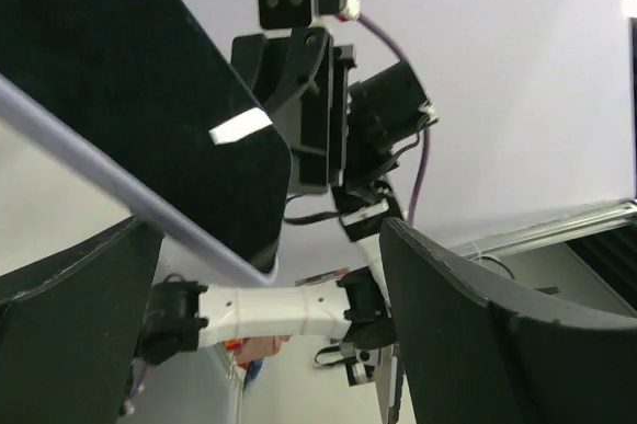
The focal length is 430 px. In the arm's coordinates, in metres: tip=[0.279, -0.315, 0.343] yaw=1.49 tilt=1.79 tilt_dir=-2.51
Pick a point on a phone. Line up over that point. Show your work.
Phone: at (65, 32)
Where the gripper would land: (223, 238)
Offset right in the picture ≈ -0.066 m
Offset up in the picture ≈ -0.049 m (measured parallel to the ground, though from here the point appears above the landing spot)
Picture right, in the arm's axes = (cos(yaw), sin(yaw)) = (cos(1.49), sin(1.49)) = (0.081, 0.997)
Picture up, in the arm's axes = (-sin(yaw), cos(yaw)) = (-0.997, 0.081)
Move = offset right × picture right + offset up × picture up = -0.066 × (0.081, 0.997) + (-0.049) × (-0.997, 0.081) = (0.044, -0.070) m
New position = tip + move = (0.279, -0.315) + (0.044, -0.070) = (0.323, -0.385) m
Distance to move = √(0.044² + (-0.070)²) = 0.083 m
Lined up before moving (within 0.02 m)? 0.083 ≥ 0.02, so no
